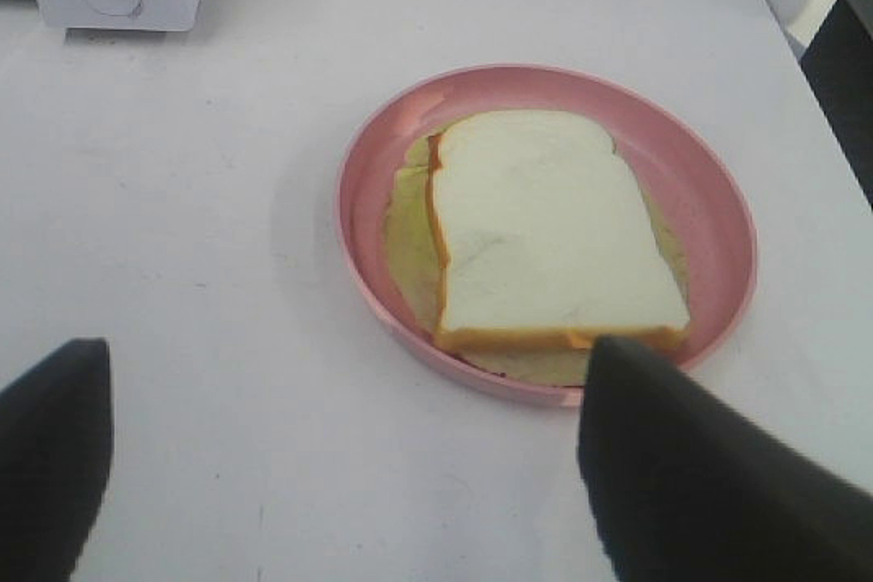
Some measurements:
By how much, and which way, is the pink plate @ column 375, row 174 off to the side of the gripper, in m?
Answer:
right 0.021 m
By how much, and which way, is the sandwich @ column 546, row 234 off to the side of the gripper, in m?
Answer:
right 0.096 m
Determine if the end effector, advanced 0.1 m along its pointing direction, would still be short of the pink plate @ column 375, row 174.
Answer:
yes
